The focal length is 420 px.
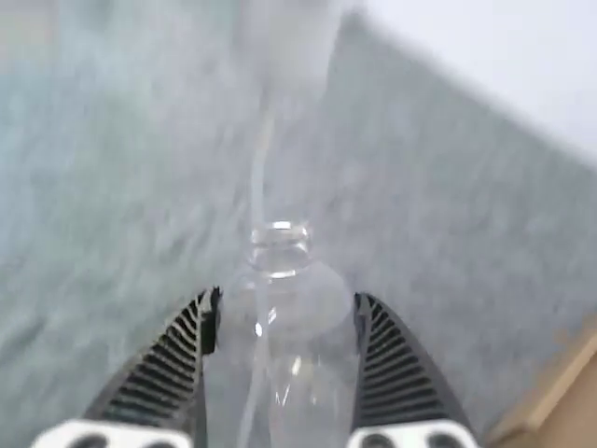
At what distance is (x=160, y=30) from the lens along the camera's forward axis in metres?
0.439

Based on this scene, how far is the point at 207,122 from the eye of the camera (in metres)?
0.365

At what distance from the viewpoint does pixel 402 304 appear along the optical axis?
28.5 centimetres

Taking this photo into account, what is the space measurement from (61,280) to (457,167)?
1.055 ft

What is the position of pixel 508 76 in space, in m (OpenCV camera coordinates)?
(0.199, -0.147, 0.417)

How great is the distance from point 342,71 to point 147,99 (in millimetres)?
199

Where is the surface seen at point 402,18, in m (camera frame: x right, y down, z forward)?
(0.105, -0.228, 0.466)

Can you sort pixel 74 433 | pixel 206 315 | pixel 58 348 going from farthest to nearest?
pixel 58 348 > pixel 206 315 > pixel 74 433

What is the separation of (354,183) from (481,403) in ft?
0.599

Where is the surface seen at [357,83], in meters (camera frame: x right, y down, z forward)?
(0.052, -0.146, 0.436)

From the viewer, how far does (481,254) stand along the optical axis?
1.061 feet

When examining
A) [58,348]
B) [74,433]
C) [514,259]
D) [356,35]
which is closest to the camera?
[74,433]

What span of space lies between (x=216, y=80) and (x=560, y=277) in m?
0.340

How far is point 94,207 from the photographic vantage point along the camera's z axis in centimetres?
29.5

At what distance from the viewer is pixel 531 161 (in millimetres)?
394

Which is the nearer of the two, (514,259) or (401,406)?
(401,406)

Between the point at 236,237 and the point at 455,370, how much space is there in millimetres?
167

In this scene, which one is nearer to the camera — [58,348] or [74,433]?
[74,433]

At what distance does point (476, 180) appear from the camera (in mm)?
372

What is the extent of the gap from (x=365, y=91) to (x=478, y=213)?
170 millimetres

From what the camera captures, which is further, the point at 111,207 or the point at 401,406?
the point at 111,207

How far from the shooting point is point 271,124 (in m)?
0.377

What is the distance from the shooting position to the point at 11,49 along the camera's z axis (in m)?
0.390
